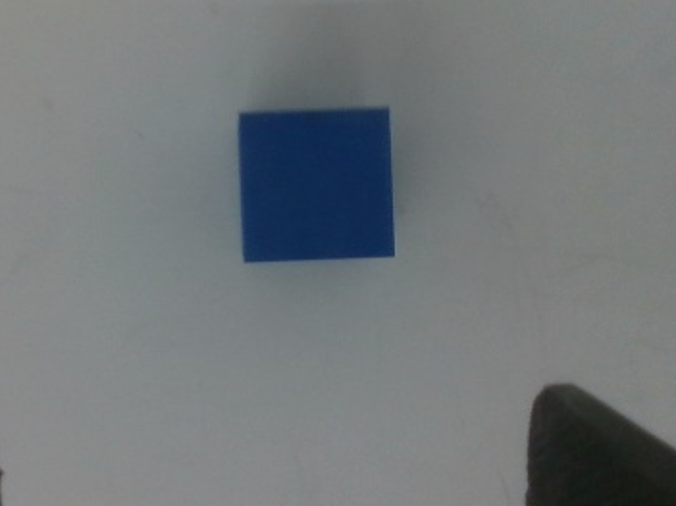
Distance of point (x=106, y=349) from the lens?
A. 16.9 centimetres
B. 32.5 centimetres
B
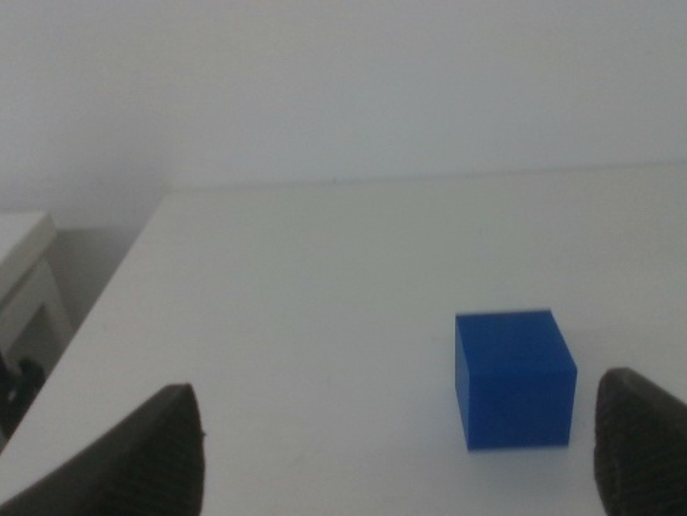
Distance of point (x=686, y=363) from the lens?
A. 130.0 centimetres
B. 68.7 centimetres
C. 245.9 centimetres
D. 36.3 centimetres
D
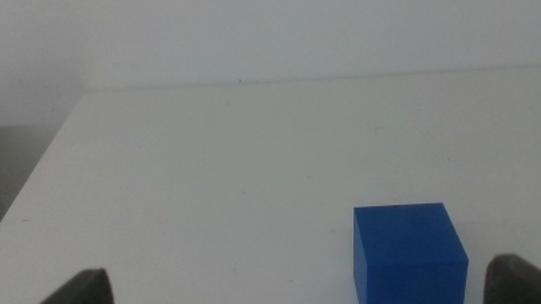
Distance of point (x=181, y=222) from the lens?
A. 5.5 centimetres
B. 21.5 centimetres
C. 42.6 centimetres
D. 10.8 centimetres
C
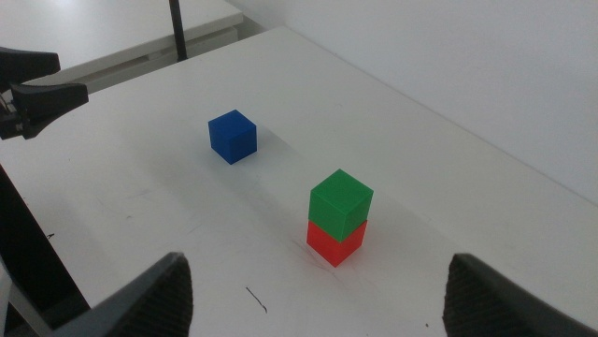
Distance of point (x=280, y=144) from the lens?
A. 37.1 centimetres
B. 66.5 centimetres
B
